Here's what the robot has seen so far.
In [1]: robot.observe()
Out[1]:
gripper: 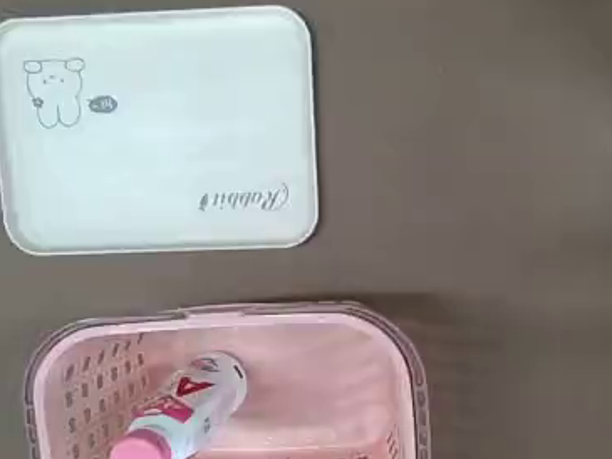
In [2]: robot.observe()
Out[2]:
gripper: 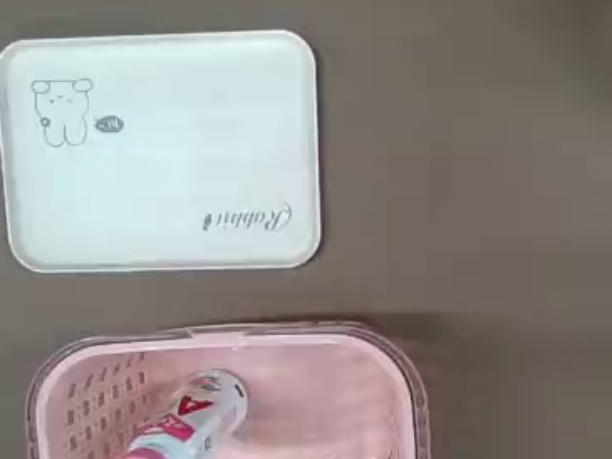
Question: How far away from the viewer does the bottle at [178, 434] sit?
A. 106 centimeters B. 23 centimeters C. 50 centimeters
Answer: C. 50 centimeters

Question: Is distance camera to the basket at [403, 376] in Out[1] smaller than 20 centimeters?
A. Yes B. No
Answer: B. No

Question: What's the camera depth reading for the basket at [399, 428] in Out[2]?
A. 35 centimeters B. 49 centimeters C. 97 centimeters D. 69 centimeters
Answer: B. 49 centimeters

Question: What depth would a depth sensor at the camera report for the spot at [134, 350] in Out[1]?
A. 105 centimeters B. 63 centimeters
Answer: B. 63 centimeters

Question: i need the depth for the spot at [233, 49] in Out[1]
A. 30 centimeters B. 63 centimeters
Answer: B. 63 centimeters

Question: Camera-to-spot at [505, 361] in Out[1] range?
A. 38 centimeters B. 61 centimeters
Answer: B. 61 centimeters

